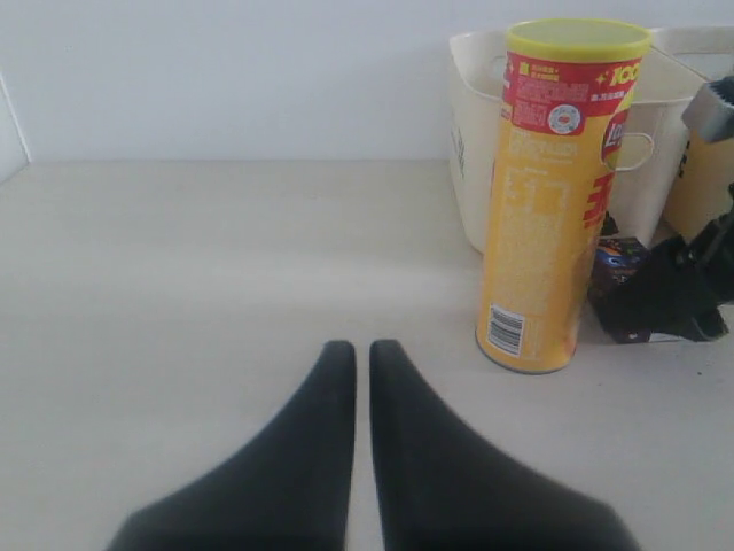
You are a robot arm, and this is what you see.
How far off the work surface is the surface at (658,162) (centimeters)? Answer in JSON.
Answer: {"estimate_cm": 9.5}
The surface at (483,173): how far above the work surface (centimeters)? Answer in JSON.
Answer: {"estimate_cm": 7.8}
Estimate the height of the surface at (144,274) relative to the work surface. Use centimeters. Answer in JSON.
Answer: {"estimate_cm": 0.0}
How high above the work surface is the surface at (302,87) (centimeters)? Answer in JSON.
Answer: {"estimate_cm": 8.8}
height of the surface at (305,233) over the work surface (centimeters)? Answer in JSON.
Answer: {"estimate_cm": 0.0}
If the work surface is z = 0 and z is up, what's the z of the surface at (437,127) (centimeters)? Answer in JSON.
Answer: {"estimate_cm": 3.8}
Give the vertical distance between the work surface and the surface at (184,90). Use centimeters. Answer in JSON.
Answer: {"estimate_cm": 8.6}
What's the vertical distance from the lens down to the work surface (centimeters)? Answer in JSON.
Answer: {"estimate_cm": 26.4}
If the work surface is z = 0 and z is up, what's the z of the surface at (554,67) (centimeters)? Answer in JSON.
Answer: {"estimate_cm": 19.2}
